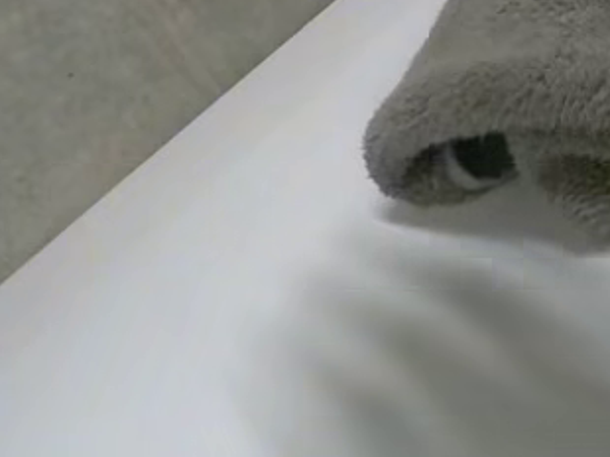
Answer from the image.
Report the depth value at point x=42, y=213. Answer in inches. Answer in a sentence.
The camera sees point x=42, y=213 at a depth of 24.8 inches.
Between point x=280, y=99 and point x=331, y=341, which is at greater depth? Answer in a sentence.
Of point x=280, y=99 and point x=331, y=341, the one farther from the camera is point x=280, y=99.
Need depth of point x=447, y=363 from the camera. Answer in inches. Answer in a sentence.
The camera's distance to point x=447, y=363 comes out to 11.2 inches.
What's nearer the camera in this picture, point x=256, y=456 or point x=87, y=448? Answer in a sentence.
Comparing point x=256, y=456 with point x=87, y=448, the nearer to the camera is point x=256, y=456.
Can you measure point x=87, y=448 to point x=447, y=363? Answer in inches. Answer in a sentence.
The vector from point x=87, y=448 to point x=447, y=363 has a length of 6.8 inches.
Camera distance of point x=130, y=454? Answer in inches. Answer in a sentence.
Point x=130, y=454 is at a depth of 13.5 inches.
